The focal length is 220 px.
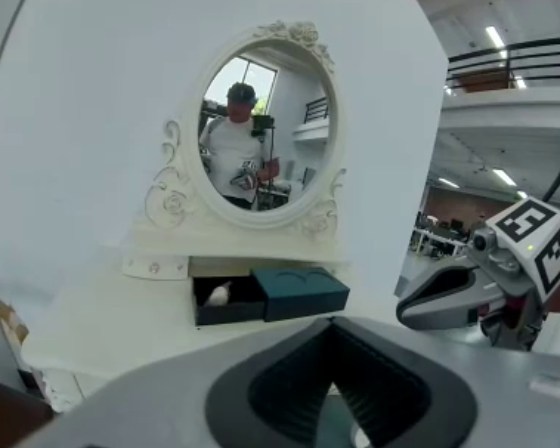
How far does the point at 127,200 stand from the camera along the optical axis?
0.613 meters

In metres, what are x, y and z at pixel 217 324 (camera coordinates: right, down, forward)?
(-0.140, 0.219, 0.472)

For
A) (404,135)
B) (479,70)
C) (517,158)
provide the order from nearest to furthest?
(404,135), (479,70), (517,158)

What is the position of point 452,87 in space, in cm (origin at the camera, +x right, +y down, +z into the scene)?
(285.7, -235.4, 269.9)

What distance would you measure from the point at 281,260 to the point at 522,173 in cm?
632.8

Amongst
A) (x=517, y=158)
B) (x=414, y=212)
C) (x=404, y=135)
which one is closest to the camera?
(x=404, y=135)

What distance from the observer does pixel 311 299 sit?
550 millimetres

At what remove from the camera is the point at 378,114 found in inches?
32.60

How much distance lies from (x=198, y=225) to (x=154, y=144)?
27.3 centimetres

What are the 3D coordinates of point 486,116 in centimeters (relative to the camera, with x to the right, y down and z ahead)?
(257.3, -139.1, 190.1)

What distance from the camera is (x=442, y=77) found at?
3.113ft

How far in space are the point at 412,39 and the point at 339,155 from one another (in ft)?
2.609

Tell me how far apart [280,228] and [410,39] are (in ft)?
3.670

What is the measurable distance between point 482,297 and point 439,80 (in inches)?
55.67

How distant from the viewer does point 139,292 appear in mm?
512

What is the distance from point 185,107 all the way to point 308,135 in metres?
0.432

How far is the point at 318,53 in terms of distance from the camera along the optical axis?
25.84 inches

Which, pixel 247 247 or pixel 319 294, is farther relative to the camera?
pixel 247 247

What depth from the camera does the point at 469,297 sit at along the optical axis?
0.501 ft

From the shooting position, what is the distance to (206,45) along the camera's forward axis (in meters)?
0.549

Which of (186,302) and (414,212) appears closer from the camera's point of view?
(186,302)

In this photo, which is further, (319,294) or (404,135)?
(404,135)

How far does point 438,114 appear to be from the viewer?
3.295 ft
